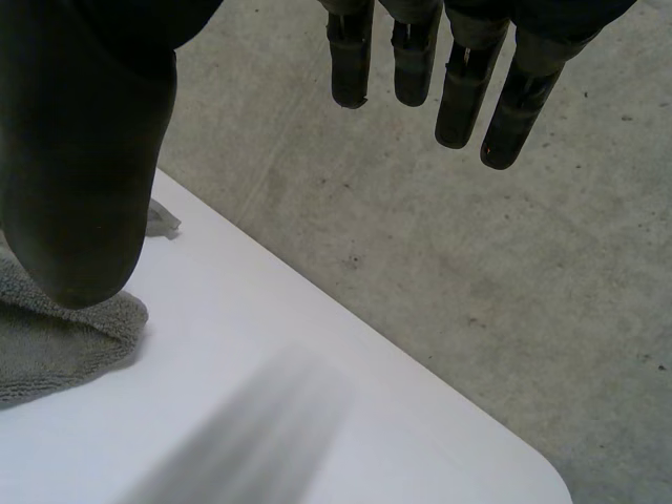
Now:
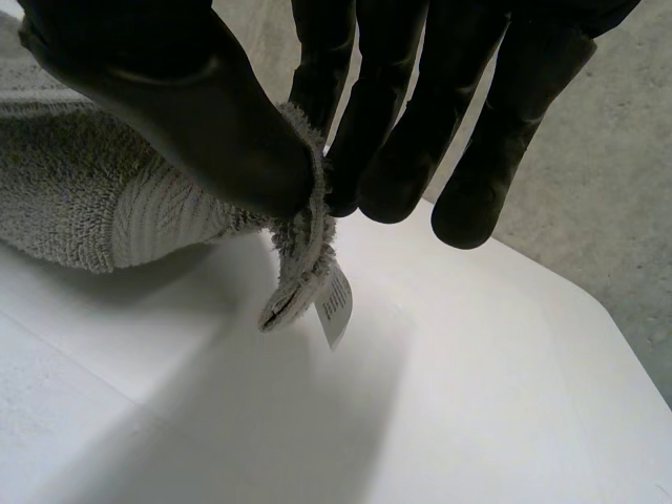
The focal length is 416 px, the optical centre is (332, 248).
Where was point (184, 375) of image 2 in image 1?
out of view
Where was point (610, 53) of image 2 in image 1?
[579, 251]
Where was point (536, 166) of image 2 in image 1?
[508, 337]
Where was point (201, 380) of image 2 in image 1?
out of view
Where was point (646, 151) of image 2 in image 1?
[609, 341]
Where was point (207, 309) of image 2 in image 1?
out of view
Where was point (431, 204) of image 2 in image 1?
[407, 356]
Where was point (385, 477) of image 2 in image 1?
out of view
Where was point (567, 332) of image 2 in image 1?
out of view
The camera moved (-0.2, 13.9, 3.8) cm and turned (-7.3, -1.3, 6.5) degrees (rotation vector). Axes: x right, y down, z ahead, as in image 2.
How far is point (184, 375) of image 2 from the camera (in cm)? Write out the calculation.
Same point in image 1: out of view, so can't triangulate
Depth by eye ~ 17.6 cm
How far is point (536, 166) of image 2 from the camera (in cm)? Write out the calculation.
Same point in image 1: (508, 337)
Lens distortion: small
Without the rotation = (508, 337) rotated by (7.3, 1.3, -6.5) degrees = (522, 263)
Shift in y = 263 - 166 = 97 px
Pixels from centre = 263 - 248 = 15 px
Depth = (focal length * move down - pixels from centre * move ahead) / shift = (416 * 13.9 - 15 * 3.8) / 97 = (5782.4 - 57) / 97 = 5725.4 / 97 = 59.0 cm
